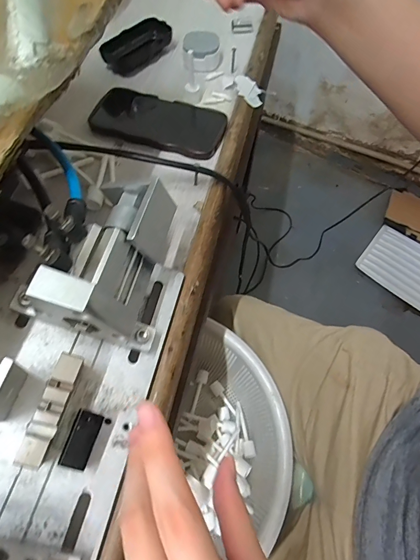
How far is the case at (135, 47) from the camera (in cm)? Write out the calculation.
Edge pixels: (107, 65), (170, 26)
Real span ≈ 11.1 cm
Span in pixels = √((170 - 107)² + (65 - 26)²) = 74 px
Focal length ≈ 330 px
Depth = focal length × real span / span in pixels = 330 × 11.1 / 74 = 49.5 cm
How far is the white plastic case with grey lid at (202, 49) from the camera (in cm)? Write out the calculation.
Edge pixels: (202, 31), (202, 72)
Real span ≈ 6.0 cm
Span in pixels = 72 - 31 = 41 px
Depth = focal length × real span / span in pixels = 330 × 6.0 / 41 = 48.3 cm
